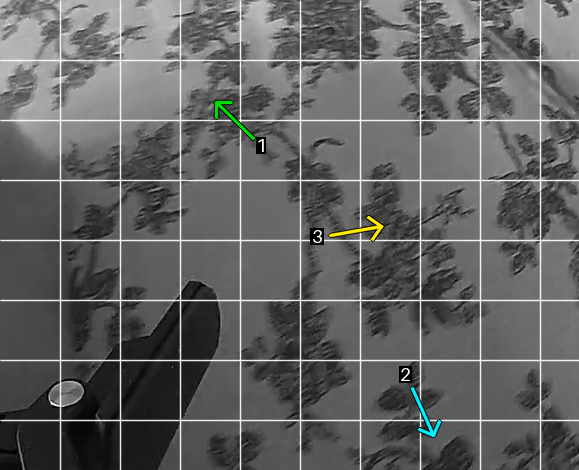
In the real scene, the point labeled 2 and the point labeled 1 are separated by 14.3 centimetres, point to point.
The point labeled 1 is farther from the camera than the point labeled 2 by 5.7 centimetres.
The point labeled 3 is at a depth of 16.9 centimetres.
